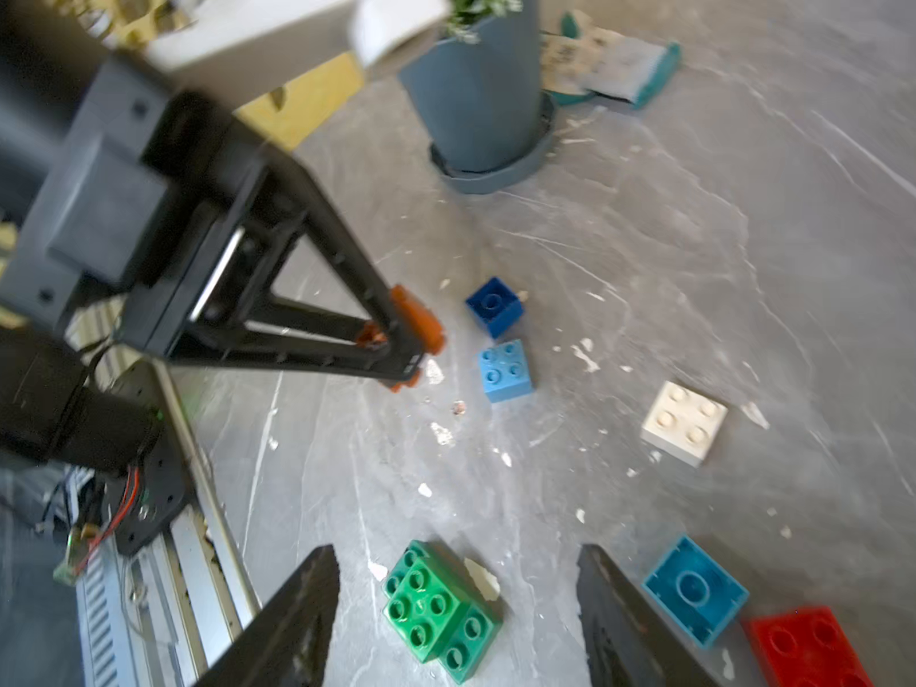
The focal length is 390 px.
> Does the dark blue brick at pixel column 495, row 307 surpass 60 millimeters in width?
no
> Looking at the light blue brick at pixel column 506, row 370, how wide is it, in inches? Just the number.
1.3
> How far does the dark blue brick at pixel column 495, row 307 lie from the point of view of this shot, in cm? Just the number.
28.3
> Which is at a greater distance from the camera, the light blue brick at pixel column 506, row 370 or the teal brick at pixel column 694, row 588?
light blue brick
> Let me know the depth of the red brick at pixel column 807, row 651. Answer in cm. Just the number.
15.7
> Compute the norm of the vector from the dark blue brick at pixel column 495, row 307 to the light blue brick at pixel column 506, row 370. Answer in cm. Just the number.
4.9
